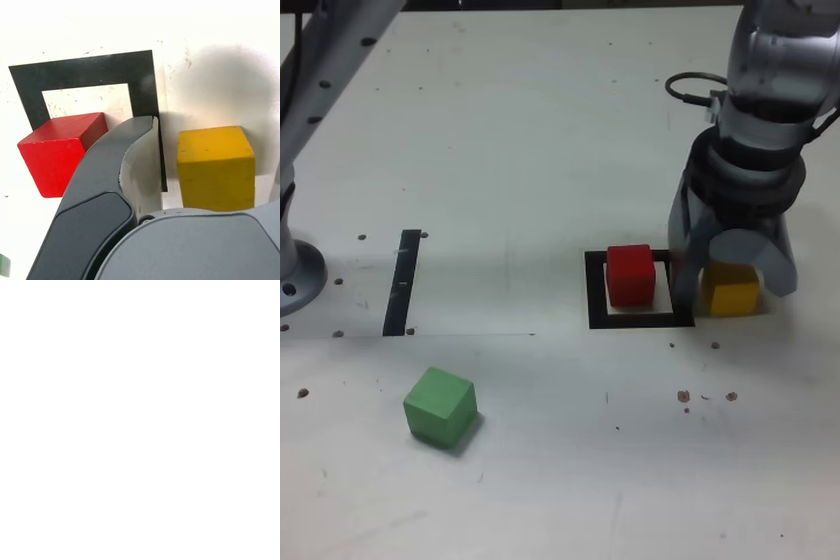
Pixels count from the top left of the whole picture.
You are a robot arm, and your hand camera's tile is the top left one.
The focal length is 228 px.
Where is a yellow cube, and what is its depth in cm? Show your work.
Location: (216, 168)
Endpoints: (177, 168), (255, 168)
Size in the image = 255 - 177 = 78 px
Actual size ~ 4.0 cm
Distance = focal length * actual size / size in the image = 228 * 4.0 / 78 = 11.7 cm
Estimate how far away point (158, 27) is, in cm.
12.8
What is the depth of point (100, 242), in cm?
6.2
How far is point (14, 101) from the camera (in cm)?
16.2
